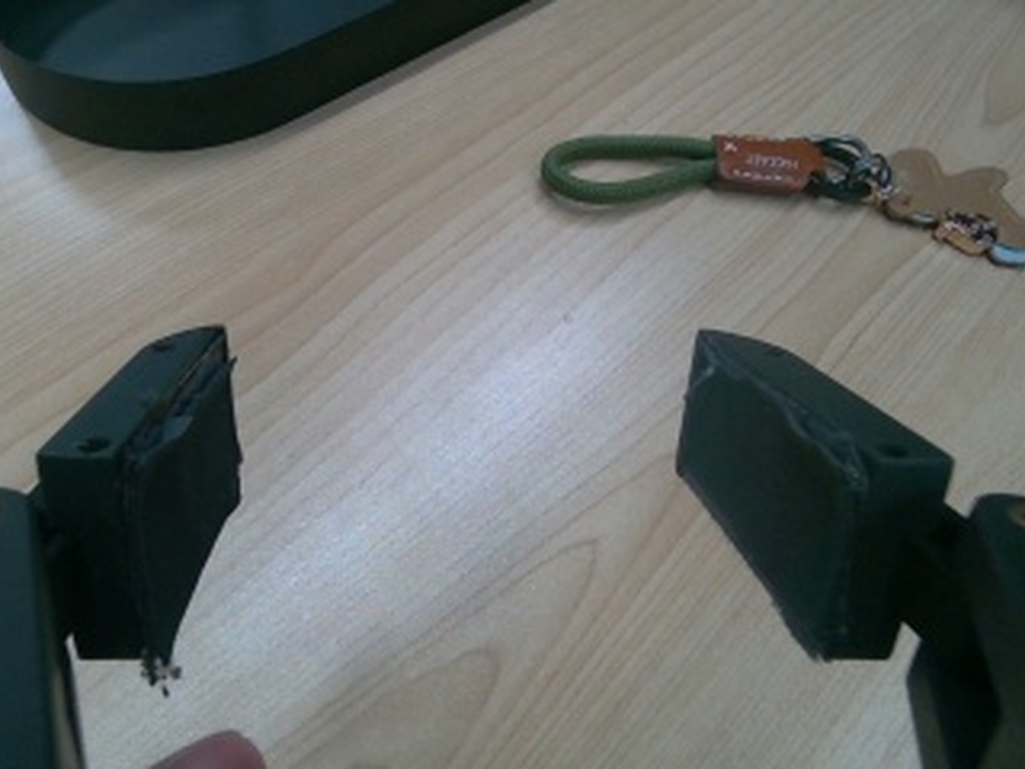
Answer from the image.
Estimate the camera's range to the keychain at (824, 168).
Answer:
24.6 centimetres.
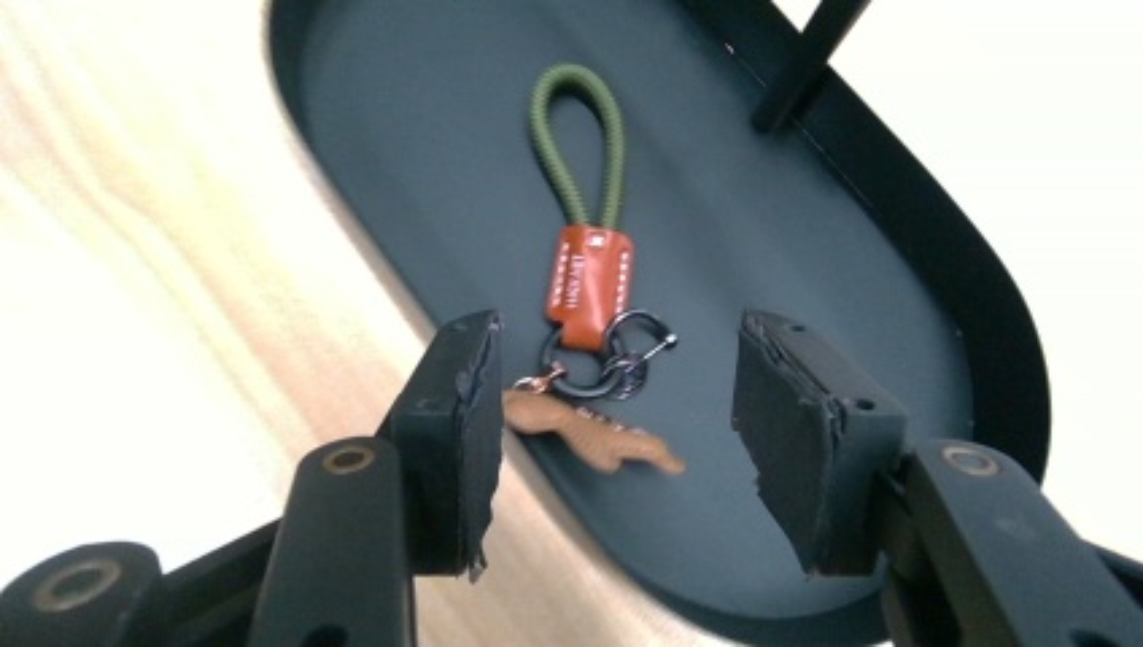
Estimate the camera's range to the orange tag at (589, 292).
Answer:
19.4 centimetres.
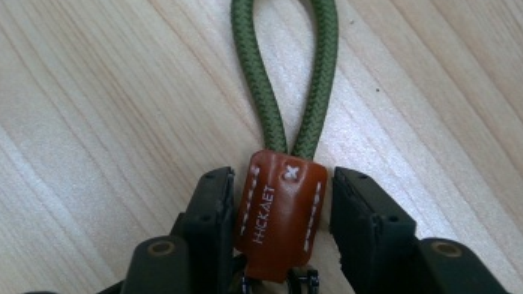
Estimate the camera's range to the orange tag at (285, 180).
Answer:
9.7 centimetres.
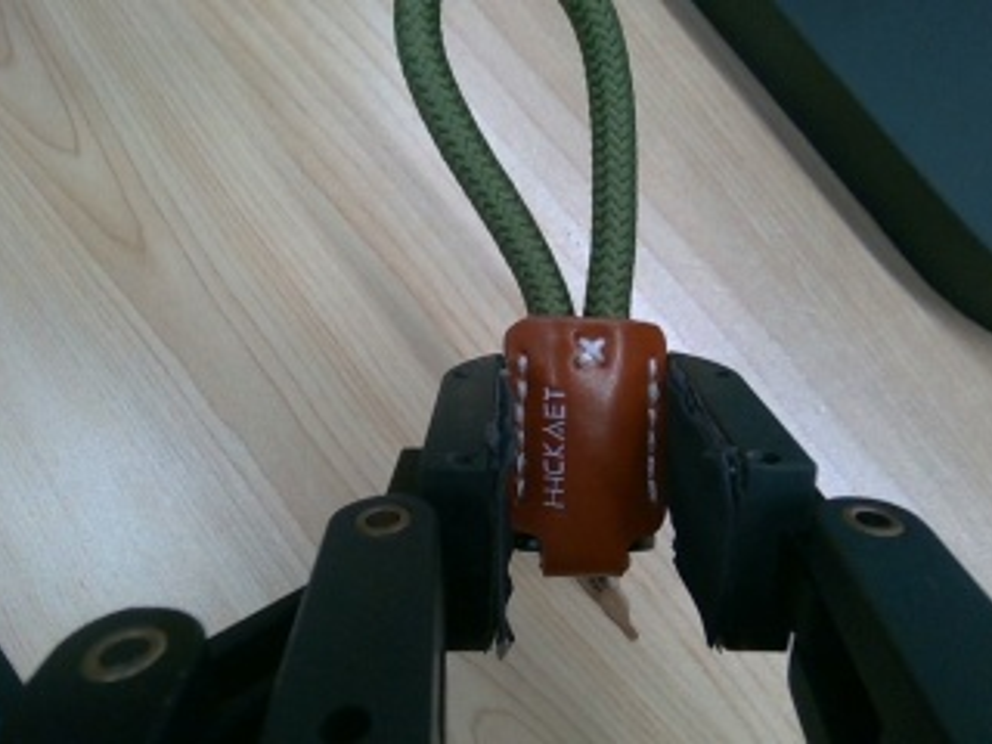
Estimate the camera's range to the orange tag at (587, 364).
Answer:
8.2 centimetres.
